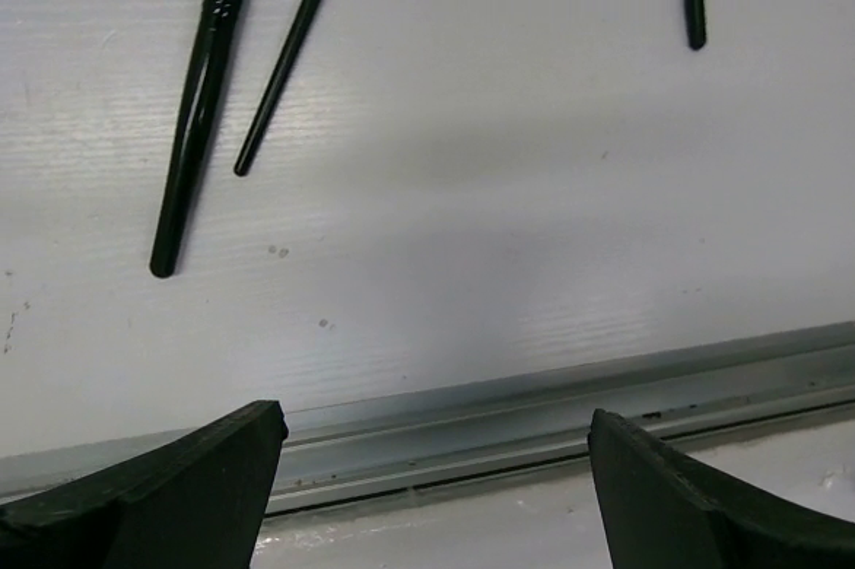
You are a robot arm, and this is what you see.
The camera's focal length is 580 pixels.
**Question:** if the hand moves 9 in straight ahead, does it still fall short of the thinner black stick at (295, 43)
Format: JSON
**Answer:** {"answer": false}

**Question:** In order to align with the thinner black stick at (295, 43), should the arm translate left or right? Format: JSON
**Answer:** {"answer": "left"}

